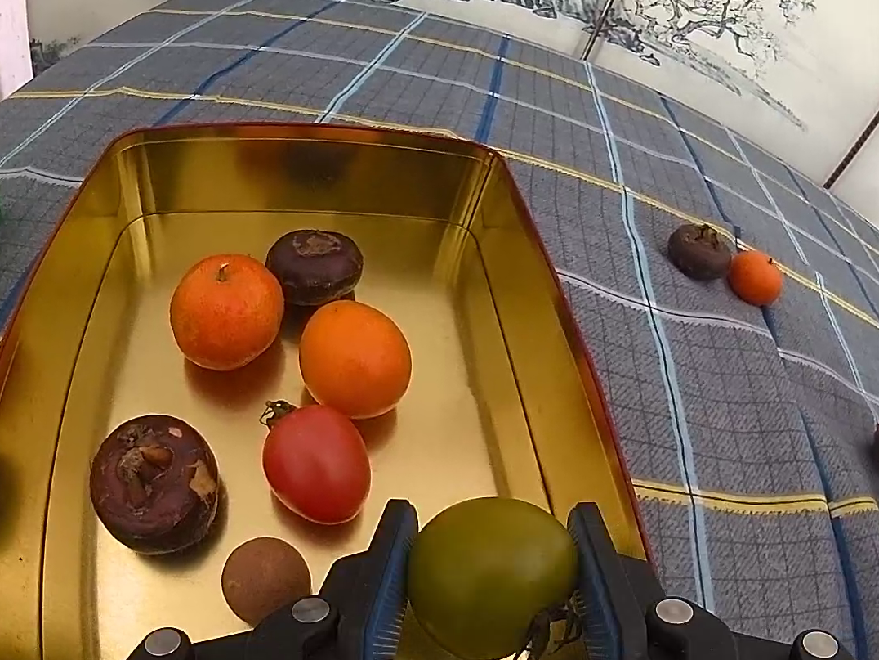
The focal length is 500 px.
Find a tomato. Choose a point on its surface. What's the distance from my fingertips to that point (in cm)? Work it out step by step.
Where the fingertips would meet: at (488, 515), depth ≈ 13.1 cm
Tomato: at (313, 455), depth ≈ 12.9 cm
Ahead = object depth - fingertip depth = 12.9 - 13.1 = -0.2 cm
Right of the fingertips ≈ -4.8 cm
Down from the fingertips ≈ -1.5 cm
Total distance = sqrt(ahead^2 + right^2 + down^2) = sqrt((-0.2)^2 + (-4.8)^2 + (-1.5)^2) = 5.0 cm
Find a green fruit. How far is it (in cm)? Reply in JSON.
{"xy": [489, 563], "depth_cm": 9.3}
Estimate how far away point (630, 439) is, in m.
0.204
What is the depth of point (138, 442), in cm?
11.7
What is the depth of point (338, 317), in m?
0.153
